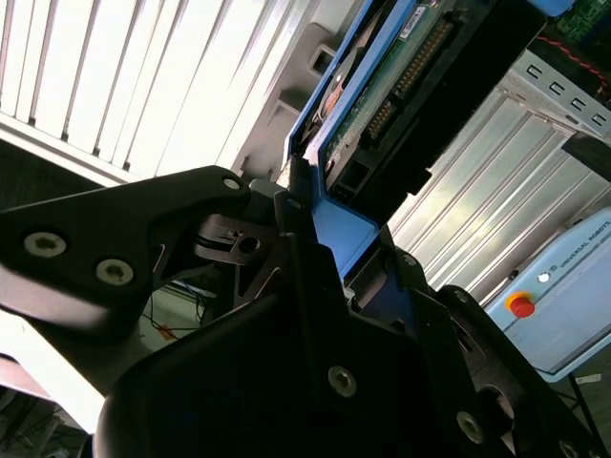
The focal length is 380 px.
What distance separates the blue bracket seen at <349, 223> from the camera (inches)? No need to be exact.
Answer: I'd estimate 5 inches.
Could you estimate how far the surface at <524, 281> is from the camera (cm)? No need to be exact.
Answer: Looks like 52 centimeters.
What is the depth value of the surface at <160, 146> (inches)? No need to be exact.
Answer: That's 19 inches.
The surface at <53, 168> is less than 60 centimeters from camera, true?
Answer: No.
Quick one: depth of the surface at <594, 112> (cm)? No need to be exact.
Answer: 27 centimeters from the camera.
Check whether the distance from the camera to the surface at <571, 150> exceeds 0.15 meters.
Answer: Yes.
